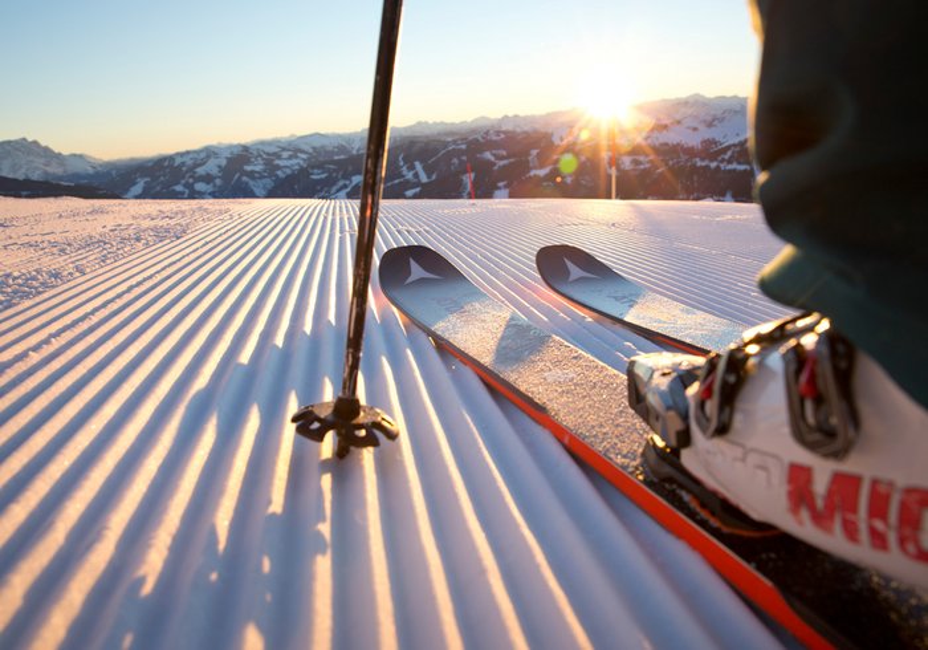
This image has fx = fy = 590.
i need the depth for the ski seen at x=631, y=301
In cm, please. No need to be exact. Number only.
78
i need the depth for the black ski tip seen at x=414, y=267
In cm, please. No need to be exact. Number only.
86
